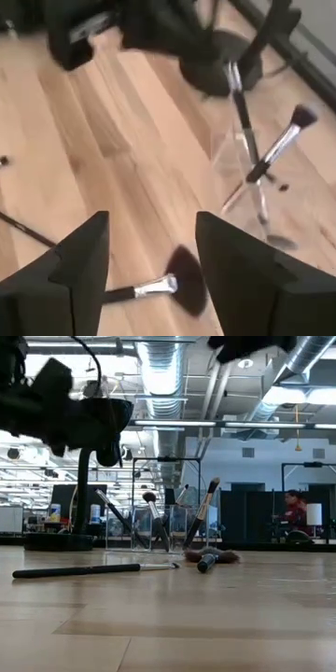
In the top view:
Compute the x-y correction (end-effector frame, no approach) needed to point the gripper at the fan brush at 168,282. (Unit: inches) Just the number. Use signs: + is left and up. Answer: -1.4, -6.5
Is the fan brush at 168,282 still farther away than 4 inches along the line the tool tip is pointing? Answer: yes
